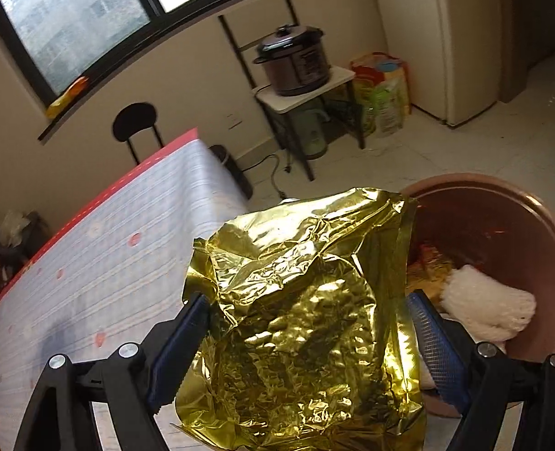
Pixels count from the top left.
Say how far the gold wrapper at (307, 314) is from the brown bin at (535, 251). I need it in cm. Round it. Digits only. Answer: 28
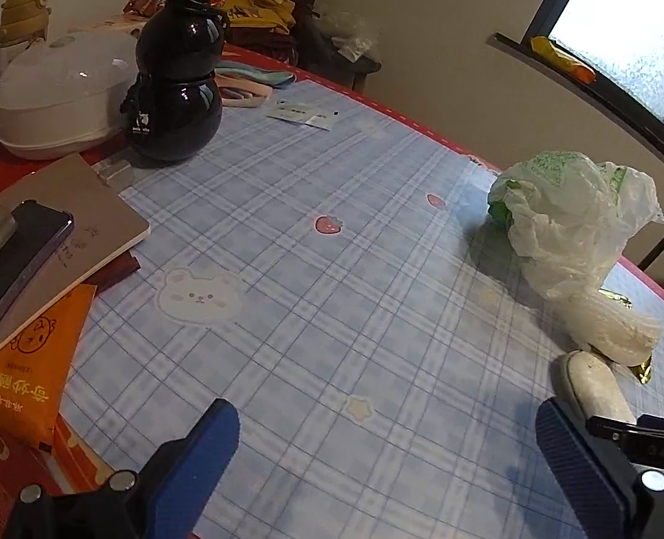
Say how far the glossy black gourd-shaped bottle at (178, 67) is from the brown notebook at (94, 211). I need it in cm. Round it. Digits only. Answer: 14
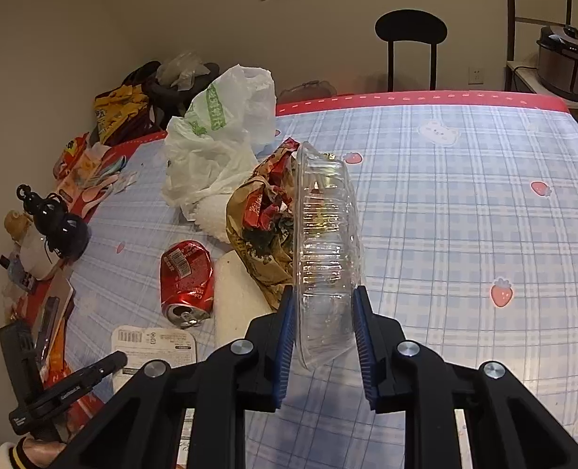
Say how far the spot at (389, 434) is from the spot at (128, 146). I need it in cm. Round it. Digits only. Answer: 97
